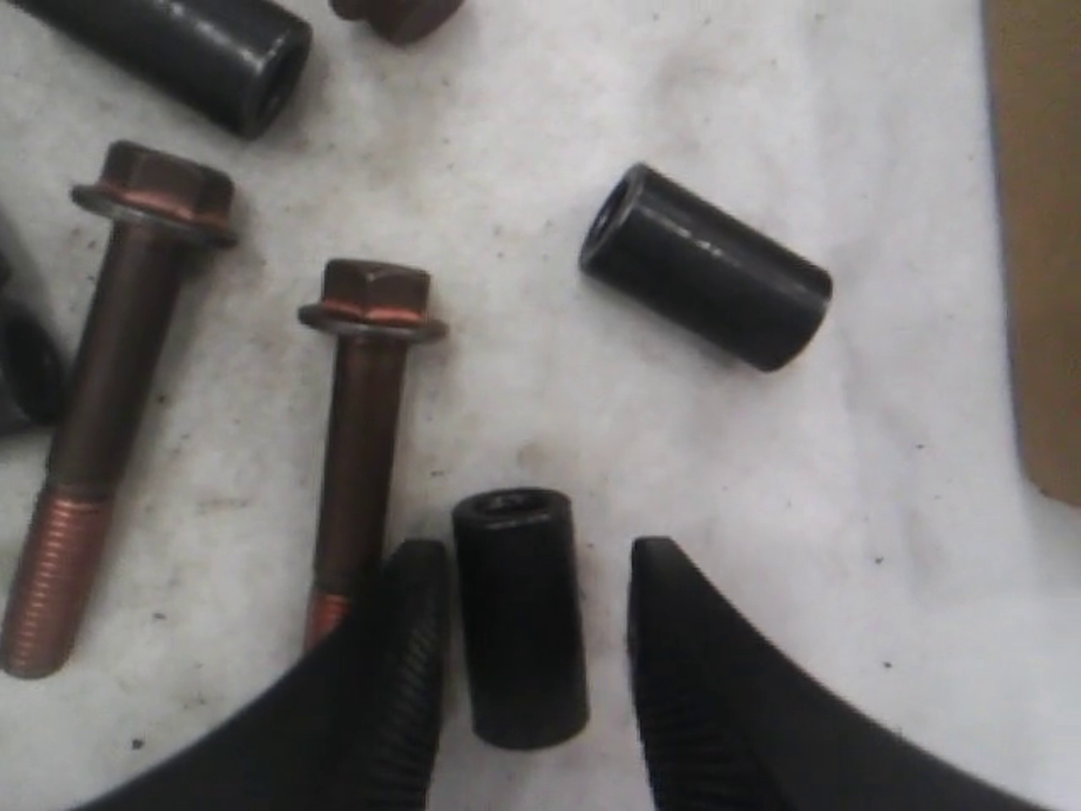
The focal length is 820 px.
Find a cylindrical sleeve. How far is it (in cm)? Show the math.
Position in the image: (519, 617)
Edges: (509, 488), (533, 749)
Size in pixels = sqrt((533 - 509)**2 + (749 - 488)**2) = 262 px
Actual size ~ 3.6 cm
Depth = focal length * actual size / size in pixels = 820 * 3.6 / 262 = 11.3 cm
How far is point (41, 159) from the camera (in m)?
0.113
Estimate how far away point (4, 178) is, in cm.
11.2
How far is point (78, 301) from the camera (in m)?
0.116
